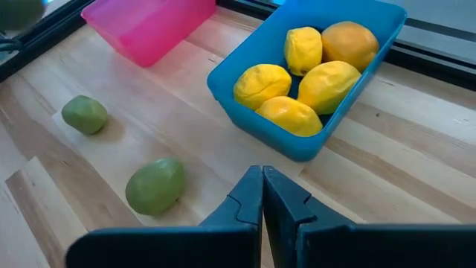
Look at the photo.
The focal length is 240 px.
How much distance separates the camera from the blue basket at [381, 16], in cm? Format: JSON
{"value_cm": 25.3}

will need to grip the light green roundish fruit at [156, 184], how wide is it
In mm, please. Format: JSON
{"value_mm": 57}

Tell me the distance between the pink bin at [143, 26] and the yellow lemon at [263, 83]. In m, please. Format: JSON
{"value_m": 0.196}

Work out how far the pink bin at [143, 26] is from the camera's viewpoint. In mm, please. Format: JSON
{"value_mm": 324}

